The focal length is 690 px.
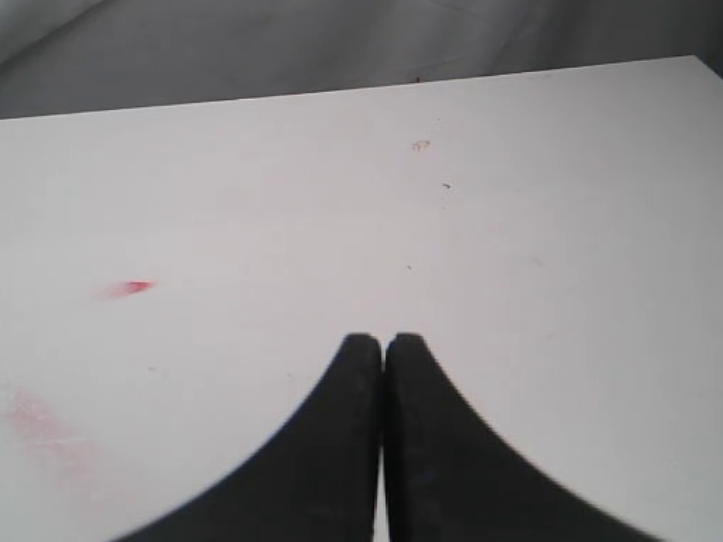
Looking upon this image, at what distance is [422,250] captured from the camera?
0.437 m

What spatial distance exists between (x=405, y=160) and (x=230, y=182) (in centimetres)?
13.5

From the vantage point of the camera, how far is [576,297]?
0.391 m

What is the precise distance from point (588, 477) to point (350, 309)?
155mm

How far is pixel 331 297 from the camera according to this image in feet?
1.345

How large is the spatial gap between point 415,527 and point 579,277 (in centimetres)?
36.2

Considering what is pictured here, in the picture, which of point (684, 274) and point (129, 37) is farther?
point (129, 37)

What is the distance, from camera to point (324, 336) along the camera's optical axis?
38.5 cm

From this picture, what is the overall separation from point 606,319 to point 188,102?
2.363 feet

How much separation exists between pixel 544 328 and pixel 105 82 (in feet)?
2.431

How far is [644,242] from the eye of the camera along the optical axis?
16.79 inches

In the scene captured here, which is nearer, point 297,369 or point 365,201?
point 297,369

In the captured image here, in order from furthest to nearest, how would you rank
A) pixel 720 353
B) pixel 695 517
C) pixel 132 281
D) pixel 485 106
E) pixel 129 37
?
pixel 129 37 → pixel 485 106 → pixel 132 281 → pixel 720 353 → pixel 695 517

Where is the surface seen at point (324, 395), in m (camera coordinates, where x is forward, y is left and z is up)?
(0.094, 0.005, -0.017)

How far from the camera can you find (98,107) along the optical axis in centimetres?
92.6

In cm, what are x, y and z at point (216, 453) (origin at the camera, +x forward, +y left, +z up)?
(32.8, 6.6, -8.3)

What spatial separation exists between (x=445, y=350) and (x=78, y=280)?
23.8cm

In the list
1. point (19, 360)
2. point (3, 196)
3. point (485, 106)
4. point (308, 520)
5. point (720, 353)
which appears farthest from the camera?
point (485, 106)

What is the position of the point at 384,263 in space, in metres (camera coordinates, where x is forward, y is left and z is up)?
(0.431, -0.014, 0.005)

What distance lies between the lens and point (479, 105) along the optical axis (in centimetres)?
60.1

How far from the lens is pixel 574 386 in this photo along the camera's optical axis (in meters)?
0.342

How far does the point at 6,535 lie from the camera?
0.999ft

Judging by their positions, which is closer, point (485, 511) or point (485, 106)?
point (485, 511)
